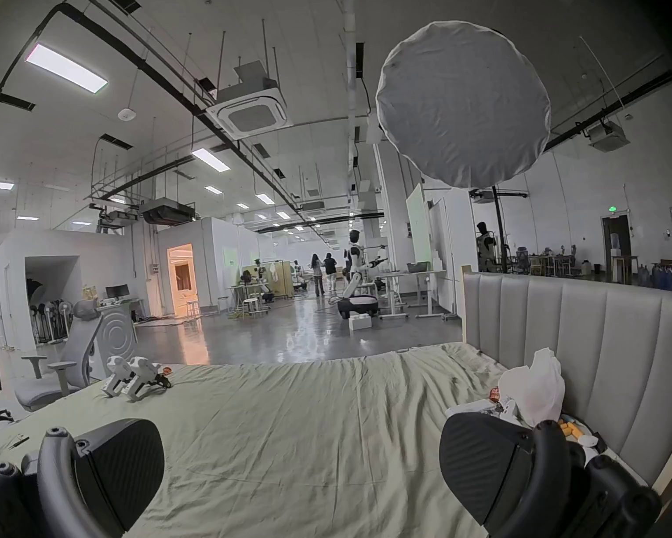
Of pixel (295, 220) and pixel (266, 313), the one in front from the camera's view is pixel (266, 313).
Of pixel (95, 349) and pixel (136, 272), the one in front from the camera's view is pixel (95, 349).
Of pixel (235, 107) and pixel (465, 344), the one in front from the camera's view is pixel (465, 344).
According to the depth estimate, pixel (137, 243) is 6.1 m from the camera.
